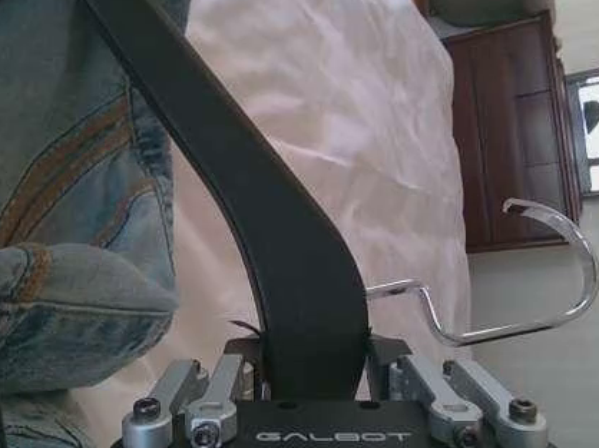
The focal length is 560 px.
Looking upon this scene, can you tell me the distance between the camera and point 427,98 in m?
1.241

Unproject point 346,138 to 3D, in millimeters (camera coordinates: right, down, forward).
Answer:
(63, -116, 760)

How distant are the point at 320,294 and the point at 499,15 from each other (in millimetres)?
3255

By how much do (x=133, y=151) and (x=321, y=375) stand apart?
0.247 meters

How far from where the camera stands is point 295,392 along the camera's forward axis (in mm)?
193

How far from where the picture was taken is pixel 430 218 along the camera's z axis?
1.156 m

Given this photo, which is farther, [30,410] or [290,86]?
[290,86]

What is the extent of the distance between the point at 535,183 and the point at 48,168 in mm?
2764

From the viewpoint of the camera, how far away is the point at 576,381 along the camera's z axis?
3099 mm

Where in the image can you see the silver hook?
(592, 272)

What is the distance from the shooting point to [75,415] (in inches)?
10.42

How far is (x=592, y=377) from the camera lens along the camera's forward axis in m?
3.068

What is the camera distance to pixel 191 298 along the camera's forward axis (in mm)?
453

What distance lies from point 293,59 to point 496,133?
2427 millimetres

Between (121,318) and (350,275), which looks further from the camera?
(121,318)

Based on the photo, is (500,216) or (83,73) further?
(500,216)

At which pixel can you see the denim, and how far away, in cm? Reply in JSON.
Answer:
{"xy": [36, 206], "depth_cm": 32.0}

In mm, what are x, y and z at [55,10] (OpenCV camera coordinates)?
(-135, -119, 305)

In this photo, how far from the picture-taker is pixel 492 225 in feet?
9.308
